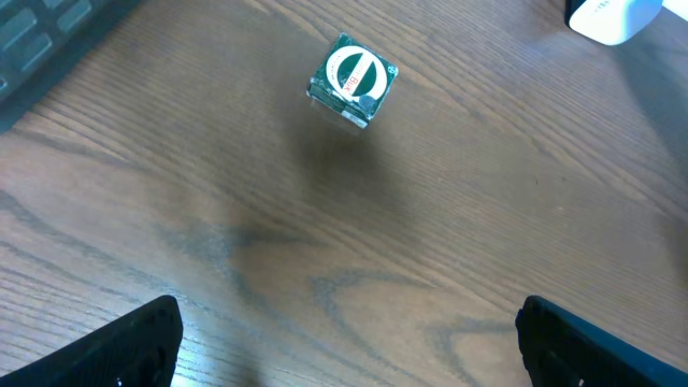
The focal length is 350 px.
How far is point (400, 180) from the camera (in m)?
0.319
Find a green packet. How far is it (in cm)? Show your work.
Position in the image: (352, 80)
Edges: (323, 62), (383, 99)
Apparent size = sqrt((383 - 323)**2 + (99 - 62)**2) = 70 px
True size ~ 6.1 cm
Distance from the camera = focal length * true size / apparent size = 350 * 6.1 / 70 = 30.5 cm
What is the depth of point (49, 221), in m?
0.235
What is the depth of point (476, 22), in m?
0.394
